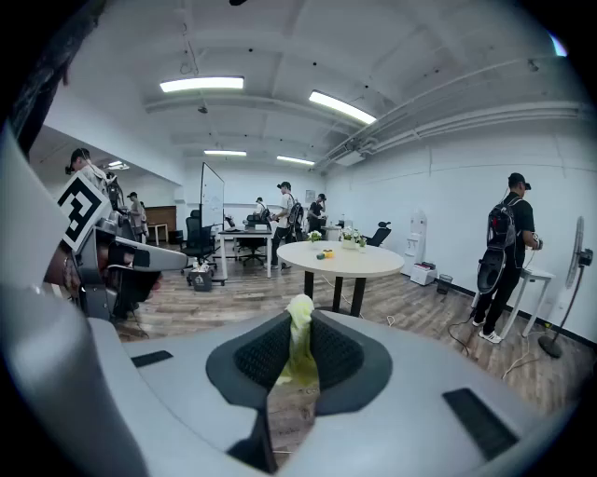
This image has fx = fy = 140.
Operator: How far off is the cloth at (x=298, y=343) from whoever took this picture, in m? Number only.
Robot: 0.09
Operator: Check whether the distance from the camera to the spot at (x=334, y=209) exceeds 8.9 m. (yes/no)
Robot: No
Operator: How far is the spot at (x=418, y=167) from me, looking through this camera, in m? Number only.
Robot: 2.34
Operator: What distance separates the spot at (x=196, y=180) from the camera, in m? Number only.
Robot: 4.26
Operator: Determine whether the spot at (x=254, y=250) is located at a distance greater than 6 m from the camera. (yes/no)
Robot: No
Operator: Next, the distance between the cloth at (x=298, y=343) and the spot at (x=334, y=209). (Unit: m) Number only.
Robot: 5.76
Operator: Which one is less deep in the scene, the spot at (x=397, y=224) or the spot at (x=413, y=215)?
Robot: spot at (x=413, y=215)
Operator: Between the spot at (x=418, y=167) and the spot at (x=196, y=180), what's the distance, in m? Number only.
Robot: 6.76
